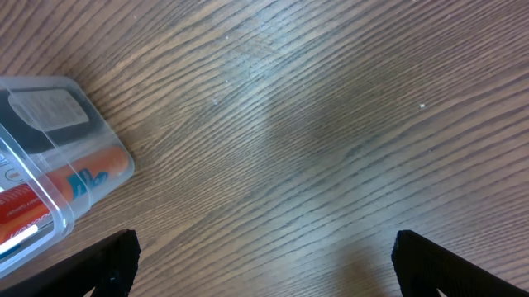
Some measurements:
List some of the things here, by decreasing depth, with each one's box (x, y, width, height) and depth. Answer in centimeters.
1. clear plastic bin: [0, 77, 134, 201], 18.7 cm
2. orange tube: [0, 146, 129, 97], 16.1 cm

